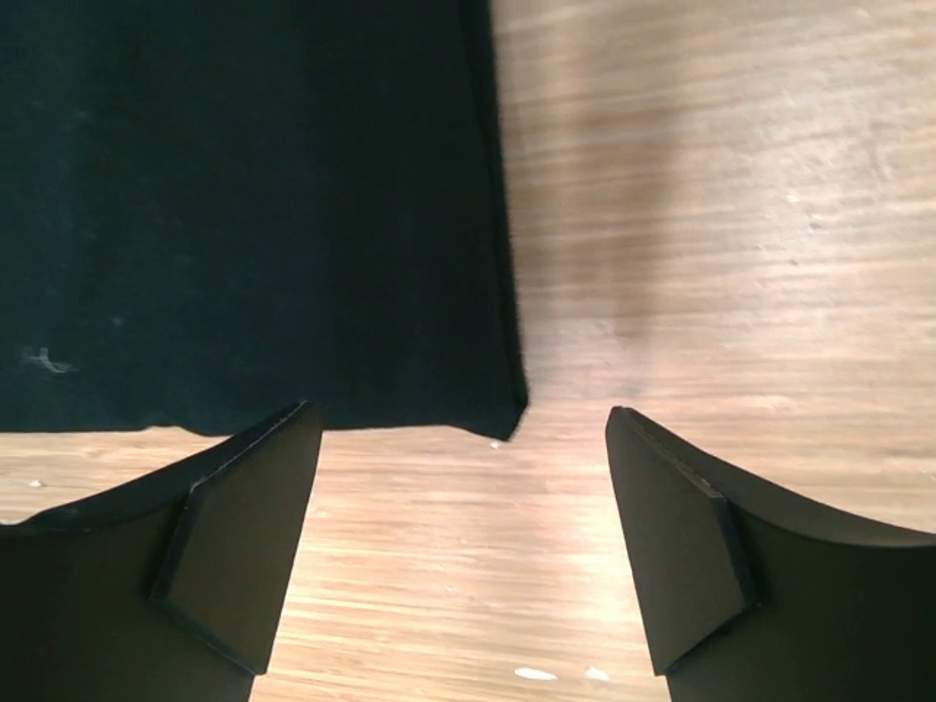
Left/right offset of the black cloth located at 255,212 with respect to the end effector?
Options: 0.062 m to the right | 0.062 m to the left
0.062 m to the left
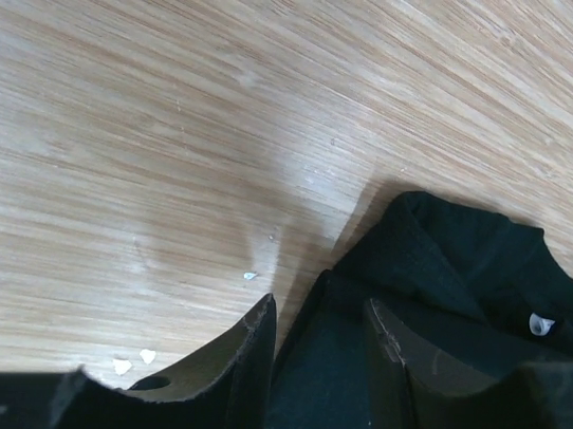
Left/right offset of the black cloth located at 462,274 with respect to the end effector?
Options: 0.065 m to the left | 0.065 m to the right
0.065 m to the right
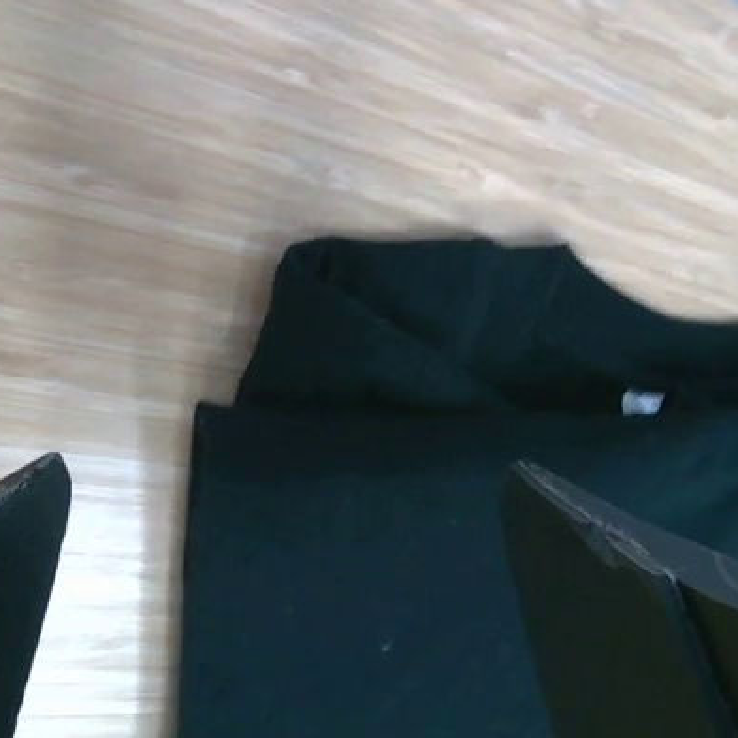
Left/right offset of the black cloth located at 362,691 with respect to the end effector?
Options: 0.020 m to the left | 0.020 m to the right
0.020 m to the right
